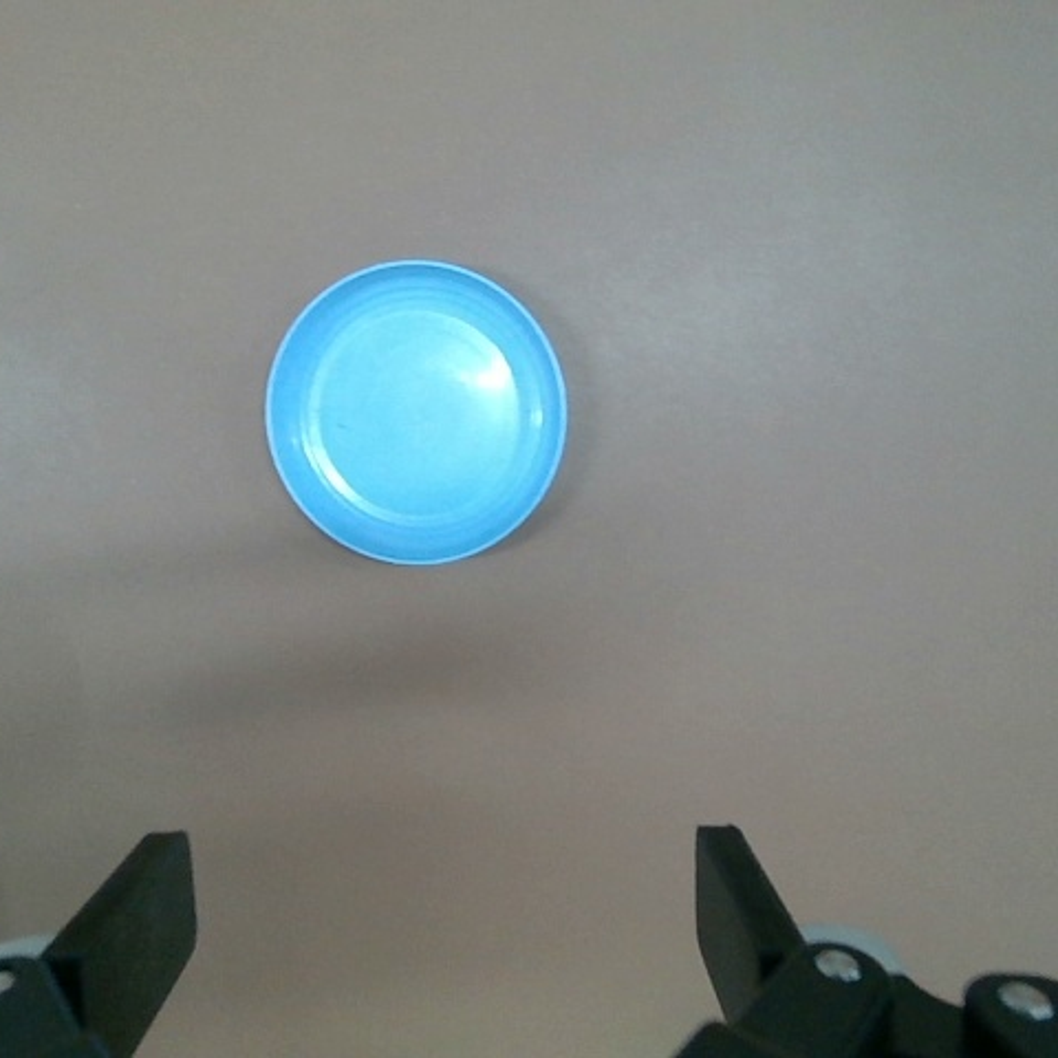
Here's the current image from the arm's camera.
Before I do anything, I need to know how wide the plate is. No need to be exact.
20 centimeters

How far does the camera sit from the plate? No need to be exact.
57 centimeters

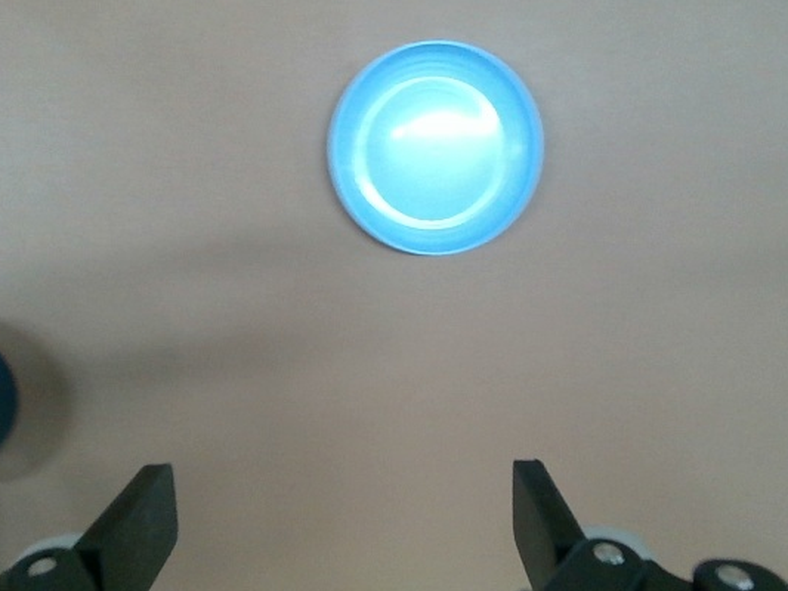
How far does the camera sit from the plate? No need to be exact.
55 centimeters

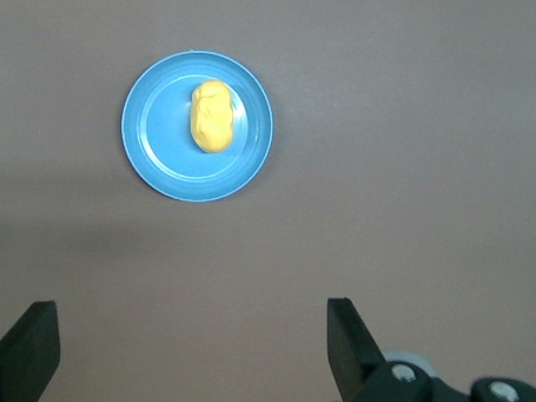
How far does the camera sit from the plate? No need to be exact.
61 centimeters

